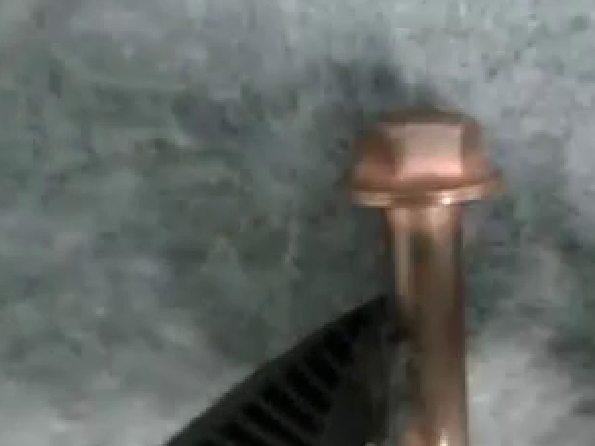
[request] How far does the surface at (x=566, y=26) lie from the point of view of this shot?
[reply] 11.4 cm
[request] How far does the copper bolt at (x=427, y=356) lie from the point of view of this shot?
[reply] 11.0 cm
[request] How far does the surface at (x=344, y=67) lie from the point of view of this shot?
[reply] 11.8 cm
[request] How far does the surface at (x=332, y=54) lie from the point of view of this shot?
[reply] 11.8 cm
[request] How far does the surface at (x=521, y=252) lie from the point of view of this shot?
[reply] 11.9 cm
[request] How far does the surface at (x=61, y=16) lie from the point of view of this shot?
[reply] 12.1 cm
